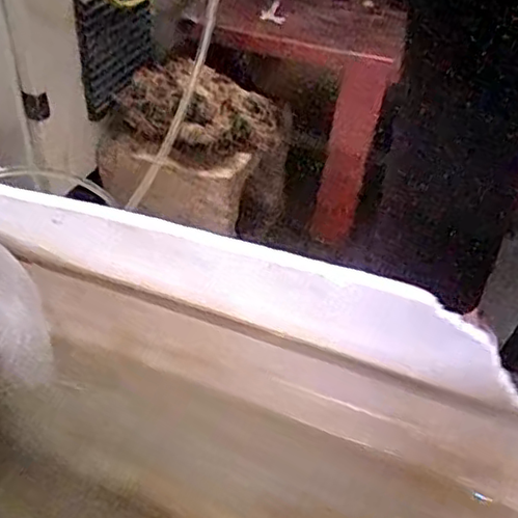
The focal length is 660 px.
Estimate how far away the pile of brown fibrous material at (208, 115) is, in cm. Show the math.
Edges: (132, 75), (277, 147)
True size ≈ 19.7 cm
Size in pixels = sqrt((277 - 132)^2 + (147 - 75)^2) = 162 px
Distance = focal length * true size / size in pixels = 660 * 19.7 / 162 = 80.3 cm
